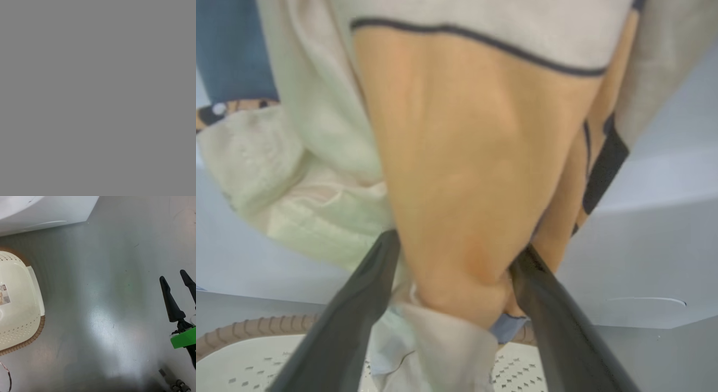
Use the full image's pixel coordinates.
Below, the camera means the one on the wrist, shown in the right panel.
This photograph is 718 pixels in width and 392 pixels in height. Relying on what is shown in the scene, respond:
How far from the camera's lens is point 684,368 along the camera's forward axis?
29.3 centimetres

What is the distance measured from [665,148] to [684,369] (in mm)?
345

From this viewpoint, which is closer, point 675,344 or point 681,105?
point 681,105

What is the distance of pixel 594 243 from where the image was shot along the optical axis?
128 mm

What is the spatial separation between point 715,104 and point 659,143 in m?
0.019

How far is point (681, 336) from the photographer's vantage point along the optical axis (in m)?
0.311

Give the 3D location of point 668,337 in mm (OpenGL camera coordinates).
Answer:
(251, -168, -310)

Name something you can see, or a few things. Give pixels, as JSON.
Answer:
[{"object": "clothes", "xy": [460, 163]}]

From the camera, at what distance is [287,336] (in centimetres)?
17.4

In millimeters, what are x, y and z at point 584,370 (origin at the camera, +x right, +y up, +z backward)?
(27, -37, -57)

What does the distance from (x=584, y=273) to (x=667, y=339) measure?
0.851 ft

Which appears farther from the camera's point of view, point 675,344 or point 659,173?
point 675,344

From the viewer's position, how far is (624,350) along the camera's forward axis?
0.298 meters

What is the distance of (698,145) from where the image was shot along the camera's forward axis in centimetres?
9.1

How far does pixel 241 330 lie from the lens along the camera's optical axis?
0.557ft

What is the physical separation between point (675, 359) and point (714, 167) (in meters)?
0.324

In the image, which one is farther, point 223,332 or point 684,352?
point 684,352

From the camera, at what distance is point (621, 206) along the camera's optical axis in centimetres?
10.6
